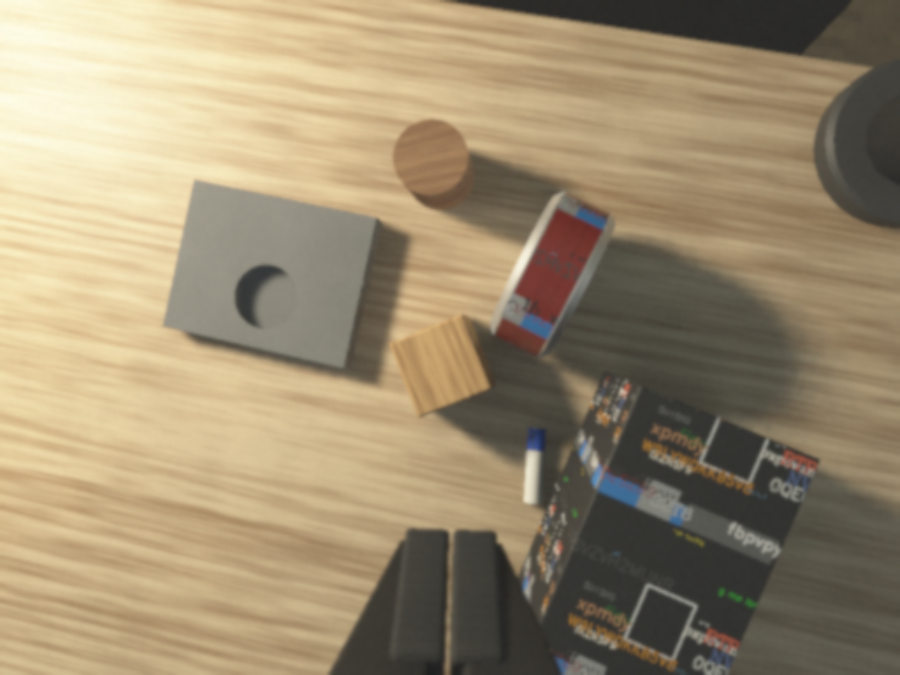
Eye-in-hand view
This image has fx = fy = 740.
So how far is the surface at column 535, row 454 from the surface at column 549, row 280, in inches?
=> 5
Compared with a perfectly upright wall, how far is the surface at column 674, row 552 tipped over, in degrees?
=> 90
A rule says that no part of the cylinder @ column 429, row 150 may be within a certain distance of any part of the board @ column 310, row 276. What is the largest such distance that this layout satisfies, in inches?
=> 1
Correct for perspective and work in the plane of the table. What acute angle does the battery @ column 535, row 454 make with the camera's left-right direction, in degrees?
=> 87
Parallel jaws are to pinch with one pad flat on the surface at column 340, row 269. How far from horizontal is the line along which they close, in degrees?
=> 90
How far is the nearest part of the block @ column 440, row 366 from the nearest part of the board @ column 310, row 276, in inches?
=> 1
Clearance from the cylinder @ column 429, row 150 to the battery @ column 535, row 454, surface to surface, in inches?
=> 5
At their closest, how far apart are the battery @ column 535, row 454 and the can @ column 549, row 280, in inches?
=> 2
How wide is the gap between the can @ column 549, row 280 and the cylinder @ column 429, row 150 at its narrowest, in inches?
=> 2
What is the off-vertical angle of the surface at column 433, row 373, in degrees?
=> 90
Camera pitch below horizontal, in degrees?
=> 84
